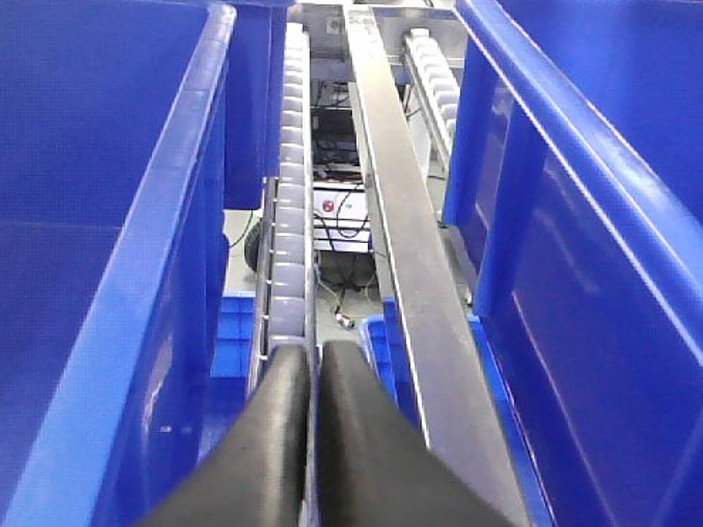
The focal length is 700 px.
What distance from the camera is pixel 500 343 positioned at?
0.400m

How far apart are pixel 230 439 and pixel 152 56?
35.6cm

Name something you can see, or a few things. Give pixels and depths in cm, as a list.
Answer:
- roller track (290, 191): 55.8 cm

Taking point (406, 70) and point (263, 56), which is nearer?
point (263, 56)

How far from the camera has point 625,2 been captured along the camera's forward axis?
1.406ft

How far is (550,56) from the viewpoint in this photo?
0.443 metres

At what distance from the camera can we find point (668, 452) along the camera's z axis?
0.747ft

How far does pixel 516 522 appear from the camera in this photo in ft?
0.927

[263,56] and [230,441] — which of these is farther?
[263,56]

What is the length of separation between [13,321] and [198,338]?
0.457ft

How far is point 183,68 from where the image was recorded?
1.322ft

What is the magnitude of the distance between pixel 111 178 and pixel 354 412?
1.279 feet

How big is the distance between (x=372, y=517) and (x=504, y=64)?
29.3 cm

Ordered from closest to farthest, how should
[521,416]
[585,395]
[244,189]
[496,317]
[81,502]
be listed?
1. [81,502]
2. [585,395]
3. [521,416]
4. [496,317]
5. [244,189]

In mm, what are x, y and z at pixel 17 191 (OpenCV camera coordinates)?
(-217, -47, 444)

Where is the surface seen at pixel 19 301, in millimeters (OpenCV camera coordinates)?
(-193, 22, 401)

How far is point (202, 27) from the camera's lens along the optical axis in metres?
0.389

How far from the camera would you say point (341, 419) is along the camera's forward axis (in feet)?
0.303
